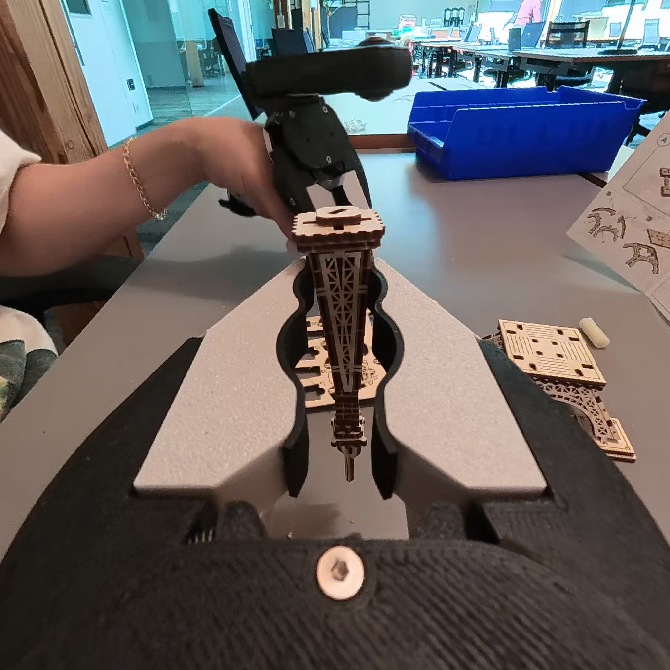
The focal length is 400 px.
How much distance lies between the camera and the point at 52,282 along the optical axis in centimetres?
42.7

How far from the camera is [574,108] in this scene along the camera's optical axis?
52.2cm

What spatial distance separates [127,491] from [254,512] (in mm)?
21

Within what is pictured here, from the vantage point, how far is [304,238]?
117 millimetres

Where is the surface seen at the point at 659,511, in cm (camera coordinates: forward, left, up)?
(19.4, -15.2, -8.1)

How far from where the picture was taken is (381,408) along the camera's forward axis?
0.078m

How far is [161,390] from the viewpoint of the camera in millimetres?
82

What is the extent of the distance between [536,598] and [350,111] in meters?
1.115

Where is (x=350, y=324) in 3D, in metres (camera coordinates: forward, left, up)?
(0.139, -0.005, 0.005)

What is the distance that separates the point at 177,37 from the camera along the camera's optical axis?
14.632 feet

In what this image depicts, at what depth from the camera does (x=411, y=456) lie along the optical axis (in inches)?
2.78

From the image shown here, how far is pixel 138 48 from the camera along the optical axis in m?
4.453

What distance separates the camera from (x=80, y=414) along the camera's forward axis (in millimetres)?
250

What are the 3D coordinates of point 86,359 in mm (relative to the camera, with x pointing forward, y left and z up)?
(290, 177, -15)
